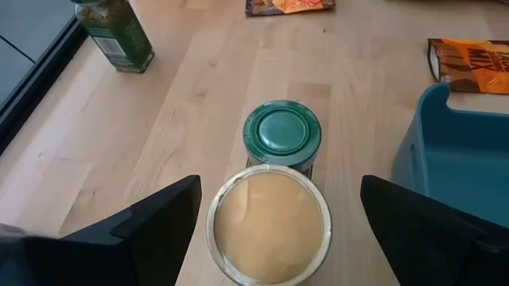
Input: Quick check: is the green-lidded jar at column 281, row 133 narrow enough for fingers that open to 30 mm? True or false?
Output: False
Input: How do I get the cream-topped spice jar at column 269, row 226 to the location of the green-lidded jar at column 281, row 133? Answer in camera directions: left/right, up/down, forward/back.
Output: 8 mm right, 44 mm up and 26 mm forward
